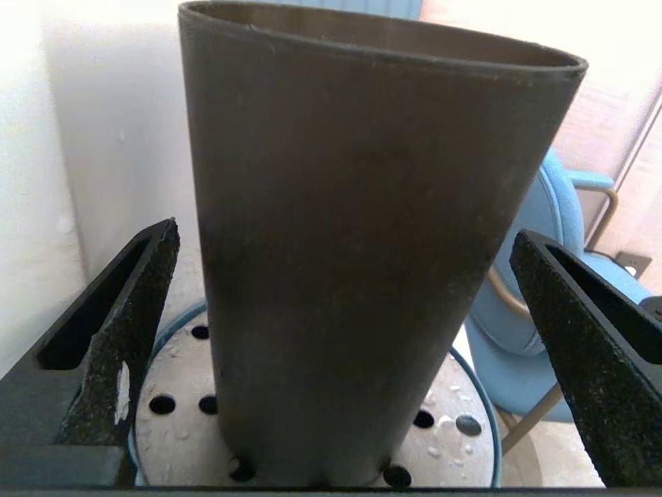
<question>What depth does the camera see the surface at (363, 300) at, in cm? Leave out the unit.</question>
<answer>8.2</answer>
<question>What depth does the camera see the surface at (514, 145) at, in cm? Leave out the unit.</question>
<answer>7.1</answer>
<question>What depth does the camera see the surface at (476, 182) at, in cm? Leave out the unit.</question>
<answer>7.2</answer>
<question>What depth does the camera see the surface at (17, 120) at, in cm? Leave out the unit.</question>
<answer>7.4</answer>
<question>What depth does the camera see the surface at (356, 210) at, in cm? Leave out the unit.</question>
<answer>7.1</answer>
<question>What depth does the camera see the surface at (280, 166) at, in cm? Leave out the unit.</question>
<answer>6.9</answer>
